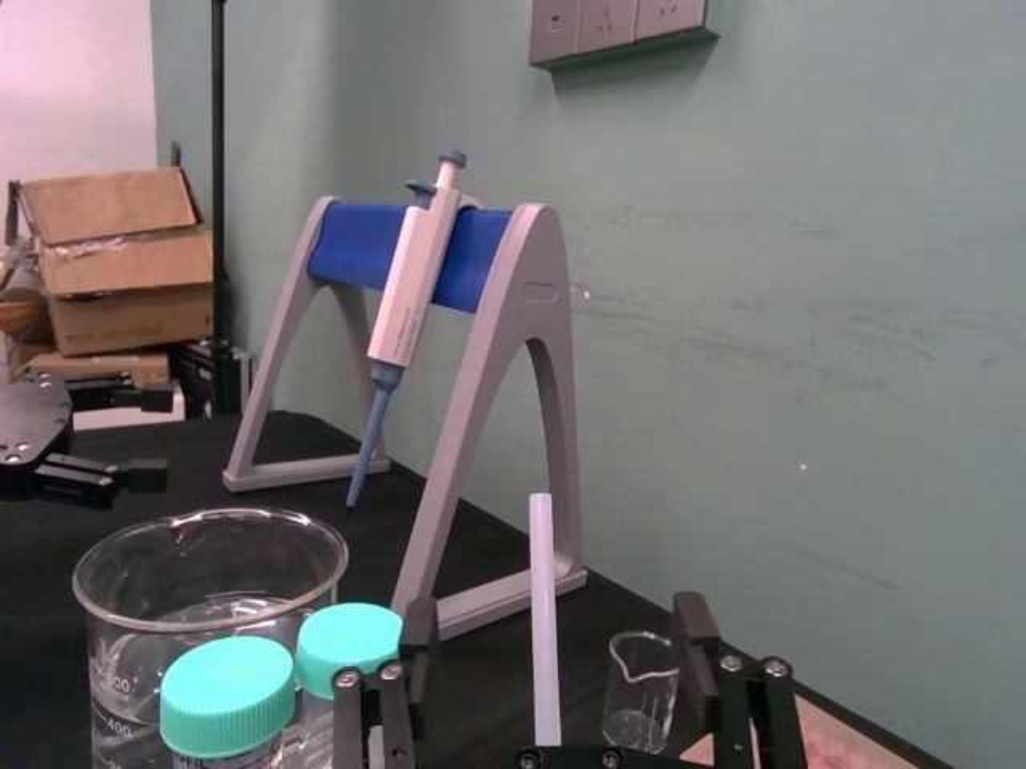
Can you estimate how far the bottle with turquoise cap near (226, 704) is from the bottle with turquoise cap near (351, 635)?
4.2 cm.
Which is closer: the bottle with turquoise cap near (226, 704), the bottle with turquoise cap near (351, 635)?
The bottle with turquoise cap near (226, 704).
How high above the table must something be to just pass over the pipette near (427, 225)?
27.3 cm.
